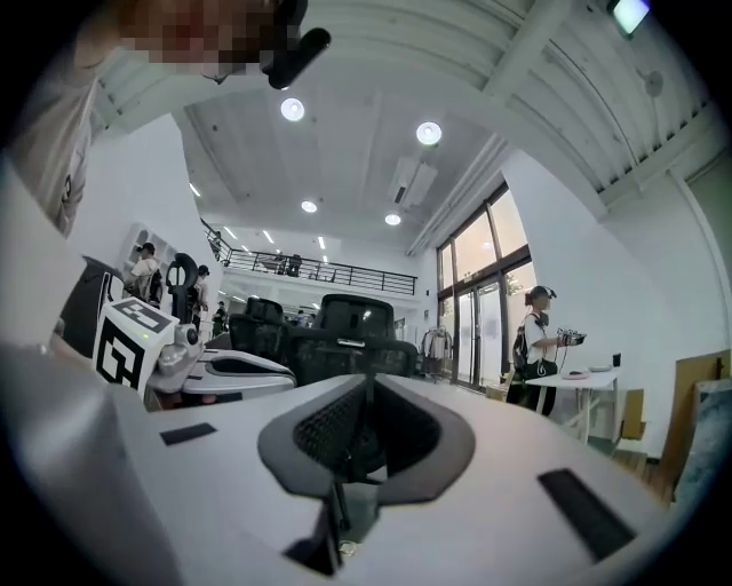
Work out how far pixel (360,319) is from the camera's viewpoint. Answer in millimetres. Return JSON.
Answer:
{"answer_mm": 585}
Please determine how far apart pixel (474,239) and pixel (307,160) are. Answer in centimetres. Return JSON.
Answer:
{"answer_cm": 505.4}
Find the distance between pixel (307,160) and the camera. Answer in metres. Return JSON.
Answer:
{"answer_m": 4.061}
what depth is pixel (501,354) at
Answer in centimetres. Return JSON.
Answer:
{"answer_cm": 266.5}
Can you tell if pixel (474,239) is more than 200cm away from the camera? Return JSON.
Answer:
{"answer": true}
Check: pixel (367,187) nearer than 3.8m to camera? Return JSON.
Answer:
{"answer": false}
